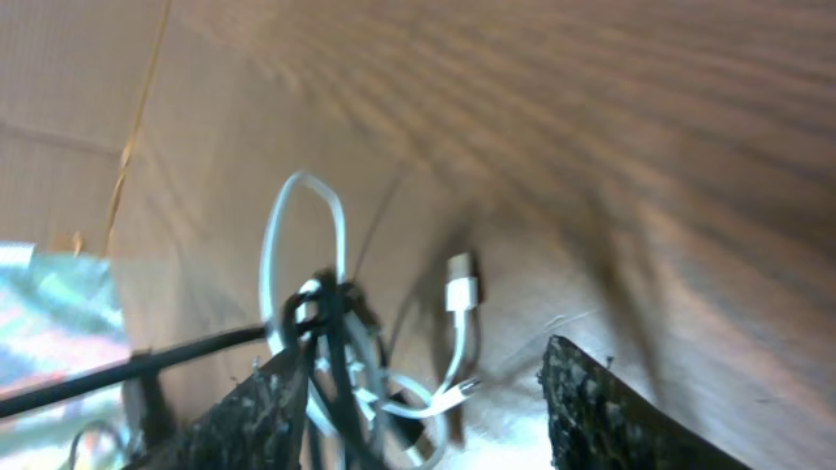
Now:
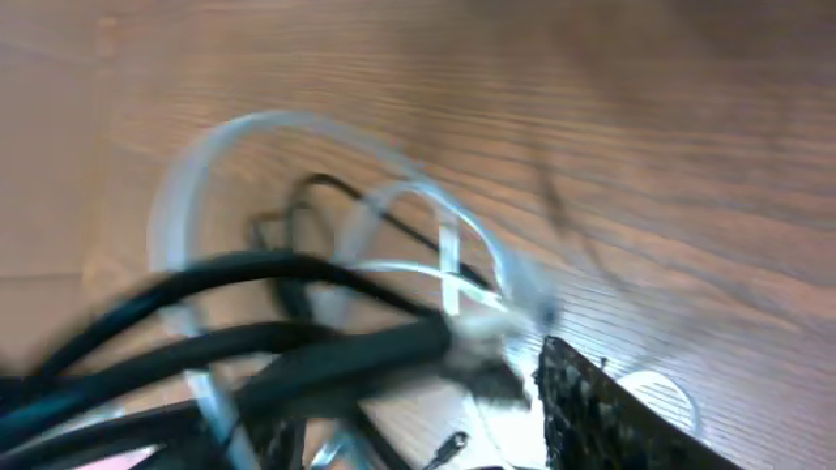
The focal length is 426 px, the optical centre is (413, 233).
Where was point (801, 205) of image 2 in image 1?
out of view
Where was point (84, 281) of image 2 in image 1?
[121, 161]
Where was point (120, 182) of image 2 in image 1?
[172, 61]
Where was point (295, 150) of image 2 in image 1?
[358, 56]
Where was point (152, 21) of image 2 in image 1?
out of view
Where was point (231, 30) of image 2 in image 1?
out of view
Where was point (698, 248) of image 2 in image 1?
out of view
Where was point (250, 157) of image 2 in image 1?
[301, 55]
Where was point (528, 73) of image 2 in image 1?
out of view
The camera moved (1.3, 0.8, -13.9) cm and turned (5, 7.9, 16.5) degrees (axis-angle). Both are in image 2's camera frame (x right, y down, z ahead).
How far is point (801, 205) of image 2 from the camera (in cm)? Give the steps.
Same point in image 1: out of view, so can't triangulate
Depth by eye ≈ 20.1 cm
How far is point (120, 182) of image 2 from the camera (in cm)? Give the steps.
Same point in image 1: (172, 61)
Lens distortion: small
With the camera's turn undone = (172, 61) rotated by (-5, -7.9, -16.5) degrees = (57, 176)
Shift in x = 57 − 120 = -63 px
Pixels from centre = 57 − 413 = -356 px
Depth = (focal length × move right − pixels from centre × move ahead) ÷ shift = (426 × 1.3 − (-356) × (-13.9)) ÷ (-63) = (553.8 − 4948.4) ÷ (-63) = -4394.6 ÷ (-63) = 69.8 cm
